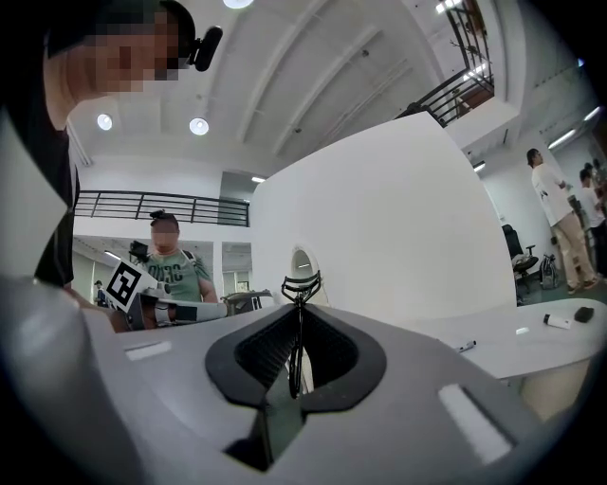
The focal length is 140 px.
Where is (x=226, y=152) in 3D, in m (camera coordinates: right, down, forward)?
(-2.615, -2.907, 3.989)

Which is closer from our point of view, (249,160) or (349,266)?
(349,266)

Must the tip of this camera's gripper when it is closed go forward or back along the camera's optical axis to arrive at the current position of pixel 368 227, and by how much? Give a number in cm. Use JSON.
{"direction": "forward", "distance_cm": 86.9}

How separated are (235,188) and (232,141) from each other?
6.023 ft

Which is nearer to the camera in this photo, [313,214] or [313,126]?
[313,214]

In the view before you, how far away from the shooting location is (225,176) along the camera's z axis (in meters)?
4.019

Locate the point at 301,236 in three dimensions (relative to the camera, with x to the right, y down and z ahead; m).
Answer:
(-0.044, -0.045, 1.696)

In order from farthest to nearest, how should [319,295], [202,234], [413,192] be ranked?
[202,234] > [319,295] > [413,192]

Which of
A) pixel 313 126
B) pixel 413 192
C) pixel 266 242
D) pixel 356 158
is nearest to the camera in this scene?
pixel 413 192

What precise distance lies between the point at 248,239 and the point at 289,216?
83.60 inches

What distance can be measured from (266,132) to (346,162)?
4.319 meters

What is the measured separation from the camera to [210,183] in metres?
3.612

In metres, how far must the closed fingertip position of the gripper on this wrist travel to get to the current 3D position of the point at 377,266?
0.956

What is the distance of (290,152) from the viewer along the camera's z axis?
4743 mm

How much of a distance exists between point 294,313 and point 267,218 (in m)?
2.647

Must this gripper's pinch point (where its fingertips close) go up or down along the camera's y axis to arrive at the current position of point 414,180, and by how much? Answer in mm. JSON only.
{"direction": "up", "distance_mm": 409}

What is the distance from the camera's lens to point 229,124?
3458 millimetres

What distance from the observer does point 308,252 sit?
1516 millimetres

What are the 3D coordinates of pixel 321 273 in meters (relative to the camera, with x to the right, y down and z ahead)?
(0.160, 0.329, 1.390)

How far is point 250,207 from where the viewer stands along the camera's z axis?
375.1cm

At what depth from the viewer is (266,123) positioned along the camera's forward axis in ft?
11.977

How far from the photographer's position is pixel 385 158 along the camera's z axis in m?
0.838

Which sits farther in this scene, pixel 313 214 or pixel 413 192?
pixel 313 214

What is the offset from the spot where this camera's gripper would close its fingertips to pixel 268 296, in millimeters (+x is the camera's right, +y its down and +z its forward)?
(-525, 777, 1903)

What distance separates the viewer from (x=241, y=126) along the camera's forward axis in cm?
358.3

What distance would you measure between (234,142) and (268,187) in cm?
334.5

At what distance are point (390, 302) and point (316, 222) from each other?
3.243ft
